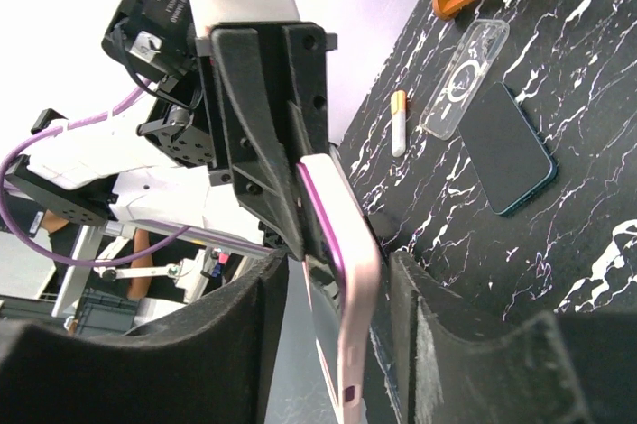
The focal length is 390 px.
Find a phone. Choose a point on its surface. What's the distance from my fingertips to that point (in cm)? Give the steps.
Where the fingertips would meet: at (336, 258), depth ≈ 14.9 cm
Phone: at (512, 161), depth ≈ 37.3 cm
Forward = object depth − fingertip depth = 37.3 − 14.9 = 22.4 cm
Right of the fingertips ≈ 15.6 cm
Down from the fingertips ≈ -6.5 cm
Distance = √(forward² + right² + down²) = √(22.4² + 15.6² + (-6.5)²) = 28.1 cm
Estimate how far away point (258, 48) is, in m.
0.20
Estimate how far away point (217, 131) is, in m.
0.24
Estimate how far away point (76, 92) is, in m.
0.67
